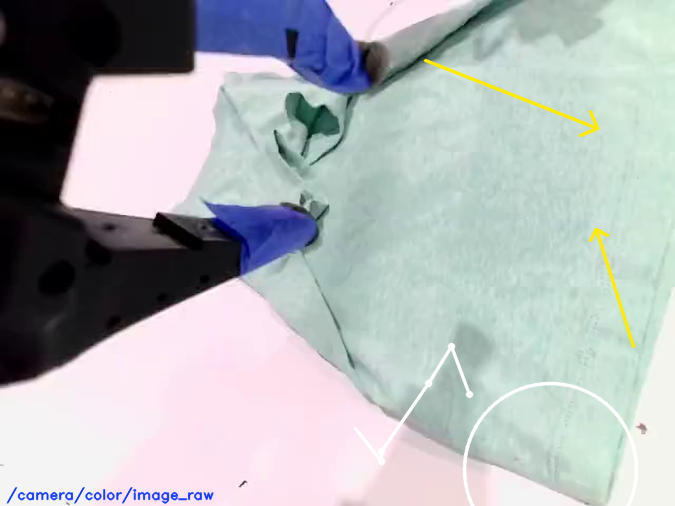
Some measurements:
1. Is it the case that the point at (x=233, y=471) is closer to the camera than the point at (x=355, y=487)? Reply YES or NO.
NO
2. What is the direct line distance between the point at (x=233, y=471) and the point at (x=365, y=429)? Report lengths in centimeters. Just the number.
8.3
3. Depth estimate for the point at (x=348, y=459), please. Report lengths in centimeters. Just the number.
17.5
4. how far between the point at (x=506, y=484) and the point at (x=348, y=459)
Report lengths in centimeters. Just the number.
6.5
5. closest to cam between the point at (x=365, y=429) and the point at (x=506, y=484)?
point at (x=506, y=484)
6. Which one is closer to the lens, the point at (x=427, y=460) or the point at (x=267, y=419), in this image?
point at (x=427, y=460)
